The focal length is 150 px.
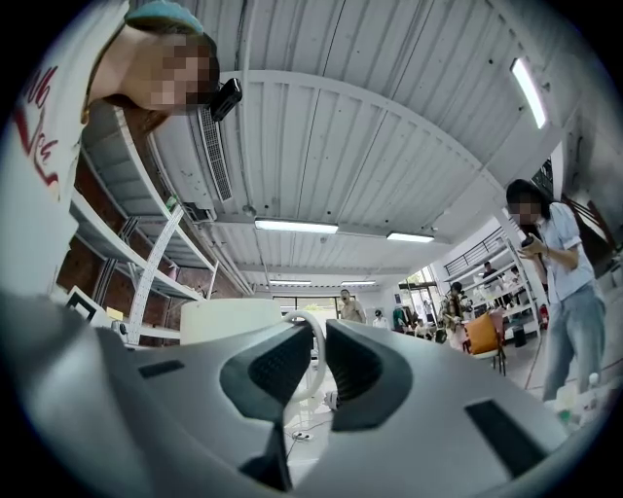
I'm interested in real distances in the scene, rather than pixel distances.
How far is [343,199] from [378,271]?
3.31 m

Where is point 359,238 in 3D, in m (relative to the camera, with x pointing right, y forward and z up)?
(0.960, 3.179, 0.213)

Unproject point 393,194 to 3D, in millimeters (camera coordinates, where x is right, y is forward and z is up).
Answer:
(1246, 2132, 878)

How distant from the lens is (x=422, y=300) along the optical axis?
566.6 cm

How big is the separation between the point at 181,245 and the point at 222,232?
1.61 meters

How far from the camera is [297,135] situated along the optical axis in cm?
139.5

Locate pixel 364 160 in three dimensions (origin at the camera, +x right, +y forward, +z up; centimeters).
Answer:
(61.6, 167.1, 112.2)

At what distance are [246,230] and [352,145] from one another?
2.34 metres

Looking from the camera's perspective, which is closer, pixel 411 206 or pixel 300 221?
pixel 300 221

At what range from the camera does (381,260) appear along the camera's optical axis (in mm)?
4141

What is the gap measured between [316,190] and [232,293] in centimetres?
405.4

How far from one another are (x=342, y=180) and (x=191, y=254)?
2146 millimetres

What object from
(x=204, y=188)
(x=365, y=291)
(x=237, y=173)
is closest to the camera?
(x=204, y=188)

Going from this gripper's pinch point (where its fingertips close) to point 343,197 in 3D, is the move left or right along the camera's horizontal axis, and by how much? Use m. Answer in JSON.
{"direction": "right", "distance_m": 0.423}

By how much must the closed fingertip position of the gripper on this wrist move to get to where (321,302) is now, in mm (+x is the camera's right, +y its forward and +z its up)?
(220, 5586, -2106)

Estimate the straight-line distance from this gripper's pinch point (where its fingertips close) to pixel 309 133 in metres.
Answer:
1.84

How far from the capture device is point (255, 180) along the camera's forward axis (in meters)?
1.83

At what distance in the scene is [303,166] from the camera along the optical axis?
1735mm

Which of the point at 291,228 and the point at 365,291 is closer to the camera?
the point at 291,228

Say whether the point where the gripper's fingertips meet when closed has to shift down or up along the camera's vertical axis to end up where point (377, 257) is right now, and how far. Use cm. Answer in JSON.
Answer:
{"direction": "down", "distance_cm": 19.9}

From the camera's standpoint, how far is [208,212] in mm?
1871

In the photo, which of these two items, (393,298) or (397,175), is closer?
(397,175)

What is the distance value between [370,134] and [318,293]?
5407 millimetres

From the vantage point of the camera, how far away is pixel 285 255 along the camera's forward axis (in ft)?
11.86

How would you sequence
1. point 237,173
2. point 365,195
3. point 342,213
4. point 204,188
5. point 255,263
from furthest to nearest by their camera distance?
point 255,263 > point 342,213 > point 365,195 > point 237,173 > point 204,188

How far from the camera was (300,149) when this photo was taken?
153.5 centimetres

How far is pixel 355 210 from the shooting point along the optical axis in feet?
7.99
